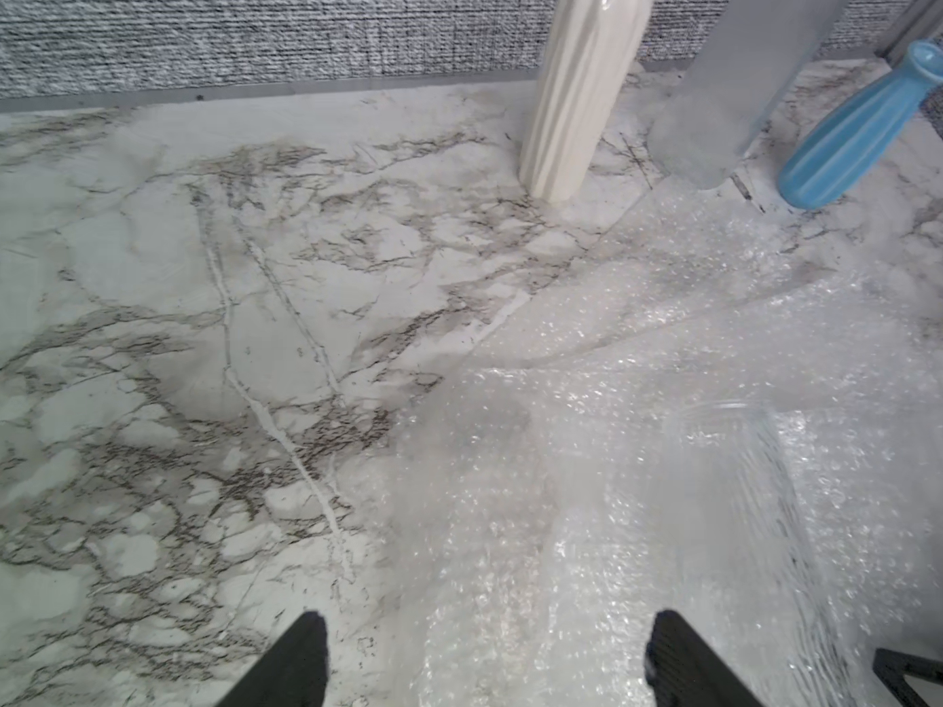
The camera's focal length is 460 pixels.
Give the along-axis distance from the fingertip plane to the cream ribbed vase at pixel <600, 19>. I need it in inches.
10.5 inches.
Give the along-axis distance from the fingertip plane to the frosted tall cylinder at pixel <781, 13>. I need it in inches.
13.1 inches.
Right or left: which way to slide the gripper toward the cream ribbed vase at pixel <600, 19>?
Right.
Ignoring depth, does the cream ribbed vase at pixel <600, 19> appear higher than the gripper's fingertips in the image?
Yes.
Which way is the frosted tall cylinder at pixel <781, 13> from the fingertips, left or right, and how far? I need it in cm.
21.2 centimeters right.
